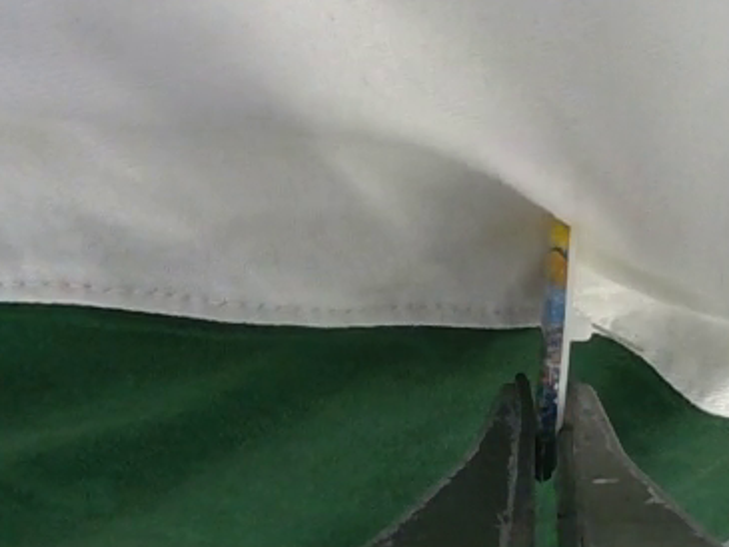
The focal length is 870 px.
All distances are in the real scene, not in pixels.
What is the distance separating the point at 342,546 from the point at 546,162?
0.088 metres

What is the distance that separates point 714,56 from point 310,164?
69 mm

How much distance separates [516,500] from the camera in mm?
90

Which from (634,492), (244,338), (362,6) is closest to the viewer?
(634,492)

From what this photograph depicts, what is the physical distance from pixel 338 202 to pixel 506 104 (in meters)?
0.031

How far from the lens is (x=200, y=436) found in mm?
155

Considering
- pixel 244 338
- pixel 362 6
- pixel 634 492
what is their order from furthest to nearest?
pixel 244 338 → pixel 362 6 → pixel 634 492

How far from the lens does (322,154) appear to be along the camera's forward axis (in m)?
0.135

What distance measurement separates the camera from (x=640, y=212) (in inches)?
5.95

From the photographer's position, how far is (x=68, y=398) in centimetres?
14.9

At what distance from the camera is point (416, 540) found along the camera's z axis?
8.2 cm

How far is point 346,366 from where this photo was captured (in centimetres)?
15.1

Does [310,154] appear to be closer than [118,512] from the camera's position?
Yes

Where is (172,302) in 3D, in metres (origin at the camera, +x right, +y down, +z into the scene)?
(-0.028, 0.004, 0.140)

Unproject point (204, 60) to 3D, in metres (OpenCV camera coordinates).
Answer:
(-0.020, -0.028, 0.123)

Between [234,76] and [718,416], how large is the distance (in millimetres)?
127

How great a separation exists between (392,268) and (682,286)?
0.194 feet

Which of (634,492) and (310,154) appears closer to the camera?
(634,492)

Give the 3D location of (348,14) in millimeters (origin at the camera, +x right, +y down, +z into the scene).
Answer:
(-2, -36, 126)

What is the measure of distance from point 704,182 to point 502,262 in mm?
40

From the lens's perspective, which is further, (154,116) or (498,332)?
(498,332)

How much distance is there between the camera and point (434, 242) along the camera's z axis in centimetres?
14.4

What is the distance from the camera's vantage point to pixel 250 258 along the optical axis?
13.8 cm
